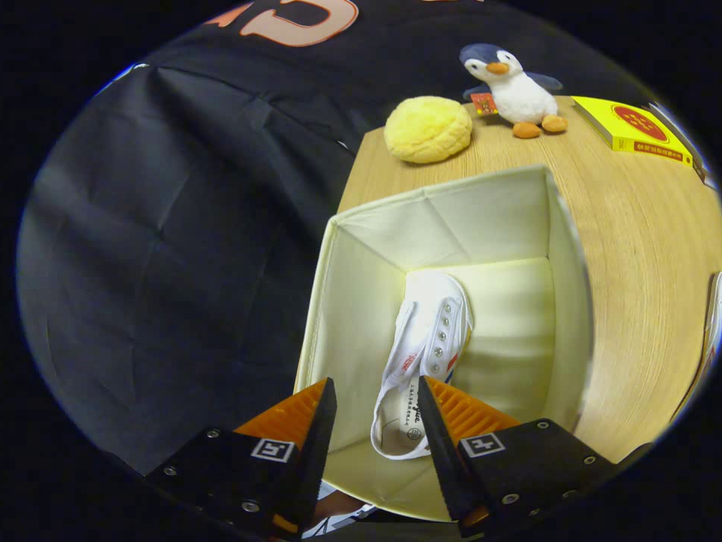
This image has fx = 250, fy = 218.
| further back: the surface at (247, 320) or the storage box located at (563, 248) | The surface at (247, 320) |
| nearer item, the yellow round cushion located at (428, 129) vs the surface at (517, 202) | The surface at (517, 202) |
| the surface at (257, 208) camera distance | 0.756 m |
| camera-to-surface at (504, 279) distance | 0.239 m |
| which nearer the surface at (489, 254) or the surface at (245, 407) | The surface at (489, 254) |
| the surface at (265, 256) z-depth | 0.781 m |
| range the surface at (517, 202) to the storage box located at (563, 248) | 0.050 m |
